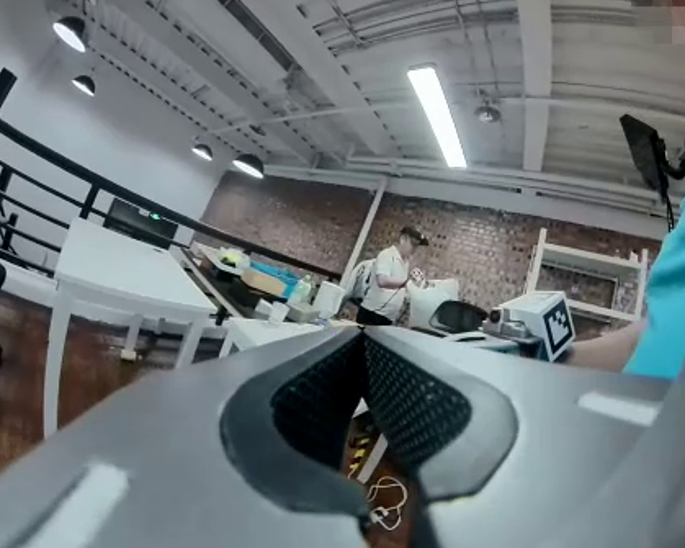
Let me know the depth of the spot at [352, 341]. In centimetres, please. Looks like 10.7 cm.
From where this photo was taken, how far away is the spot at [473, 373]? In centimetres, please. Maybe 7.3 cm.
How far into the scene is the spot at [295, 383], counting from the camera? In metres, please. 0.080 m, roughly.
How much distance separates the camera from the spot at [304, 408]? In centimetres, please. Maybe 8.4 cm.
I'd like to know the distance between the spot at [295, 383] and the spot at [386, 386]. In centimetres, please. ~4.1 cm
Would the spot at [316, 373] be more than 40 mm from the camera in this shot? Yes.
